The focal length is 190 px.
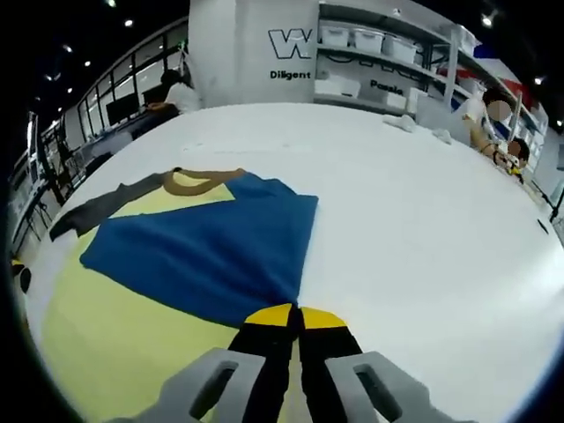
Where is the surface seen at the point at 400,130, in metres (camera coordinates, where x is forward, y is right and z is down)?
(0.511, 0.376, -0.314)

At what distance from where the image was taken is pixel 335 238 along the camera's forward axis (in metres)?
0.170

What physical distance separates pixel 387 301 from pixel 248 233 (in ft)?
0.425

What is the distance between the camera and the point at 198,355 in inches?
3.53

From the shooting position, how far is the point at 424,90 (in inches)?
61.37

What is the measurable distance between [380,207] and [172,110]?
2.195 metres

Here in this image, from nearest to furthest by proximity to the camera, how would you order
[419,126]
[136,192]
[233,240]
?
[233,240] → [136,192] → [419,126]

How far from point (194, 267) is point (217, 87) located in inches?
97.11

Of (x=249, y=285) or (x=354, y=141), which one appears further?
(x=354, y=141)

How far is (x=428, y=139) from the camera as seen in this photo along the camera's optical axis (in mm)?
499

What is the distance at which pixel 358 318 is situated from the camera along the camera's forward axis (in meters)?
0.115

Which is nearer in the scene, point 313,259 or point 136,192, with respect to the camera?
point 313,259

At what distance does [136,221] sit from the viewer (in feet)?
0.549

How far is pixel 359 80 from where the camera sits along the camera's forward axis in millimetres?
1733

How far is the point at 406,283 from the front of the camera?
132mm

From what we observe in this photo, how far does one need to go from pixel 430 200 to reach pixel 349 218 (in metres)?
0.151

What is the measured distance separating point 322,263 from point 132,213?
251 millimetres

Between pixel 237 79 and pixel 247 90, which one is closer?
pixel 237 79

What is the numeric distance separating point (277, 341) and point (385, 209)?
18.9cm

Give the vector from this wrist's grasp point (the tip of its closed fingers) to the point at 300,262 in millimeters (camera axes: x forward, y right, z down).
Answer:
(15, -4, -23)

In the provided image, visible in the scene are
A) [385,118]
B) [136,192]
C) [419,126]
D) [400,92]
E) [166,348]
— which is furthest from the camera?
[400,92]

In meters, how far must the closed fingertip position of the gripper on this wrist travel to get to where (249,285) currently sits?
0.043

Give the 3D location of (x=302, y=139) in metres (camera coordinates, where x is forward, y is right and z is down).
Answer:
(0.356, 0.022, -0.168)

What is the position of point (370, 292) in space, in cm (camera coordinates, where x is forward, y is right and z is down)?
(13.0, 6.2, 5.6)

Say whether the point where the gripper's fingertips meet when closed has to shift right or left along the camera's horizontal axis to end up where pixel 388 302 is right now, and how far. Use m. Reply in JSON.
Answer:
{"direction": "right", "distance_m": 0.064}

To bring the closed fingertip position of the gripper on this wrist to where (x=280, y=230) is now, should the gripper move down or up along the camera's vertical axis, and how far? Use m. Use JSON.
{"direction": "up", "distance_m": 0.047}

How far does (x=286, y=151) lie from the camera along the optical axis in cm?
31.2
